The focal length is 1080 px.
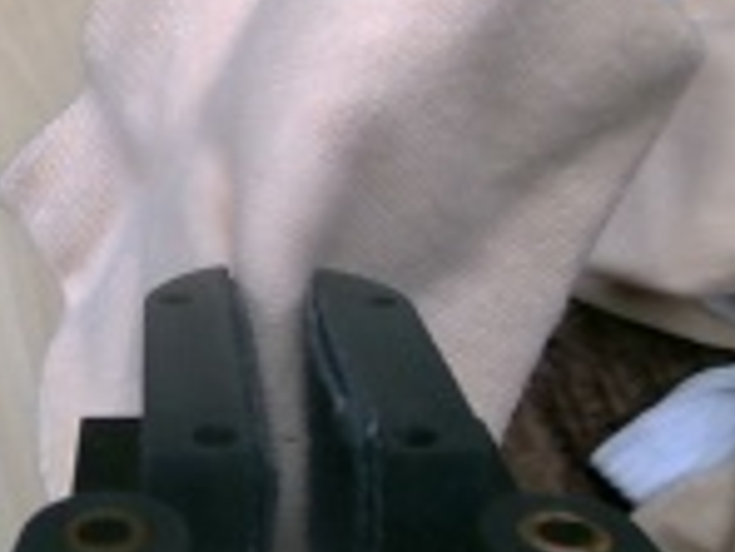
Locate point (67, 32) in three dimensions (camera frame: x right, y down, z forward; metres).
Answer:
(-0.091, -0.074, 0.318)

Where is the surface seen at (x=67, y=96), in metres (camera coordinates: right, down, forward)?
(-0.090, -0.054, 0.313)

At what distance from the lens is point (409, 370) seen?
0.09 meters

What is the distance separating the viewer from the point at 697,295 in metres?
0.25

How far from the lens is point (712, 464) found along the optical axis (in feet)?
0.87

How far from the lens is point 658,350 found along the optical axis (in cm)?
28.1

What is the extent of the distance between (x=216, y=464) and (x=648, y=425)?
8.18 inches

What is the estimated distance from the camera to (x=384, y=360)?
0.301 feet

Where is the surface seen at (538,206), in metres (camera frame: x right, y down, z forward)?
(0.019, -0.008, 0.133)

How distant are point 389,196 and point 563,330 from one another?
173mm

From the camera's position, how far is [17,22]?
1.050ft

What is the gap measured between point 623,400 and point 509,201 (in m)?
0.16

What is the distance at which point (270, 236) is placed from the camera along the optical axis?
0.370 feet

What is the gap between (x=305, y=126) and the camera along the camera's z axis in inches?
4.25

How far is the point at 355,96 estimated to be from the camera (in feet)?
0.35
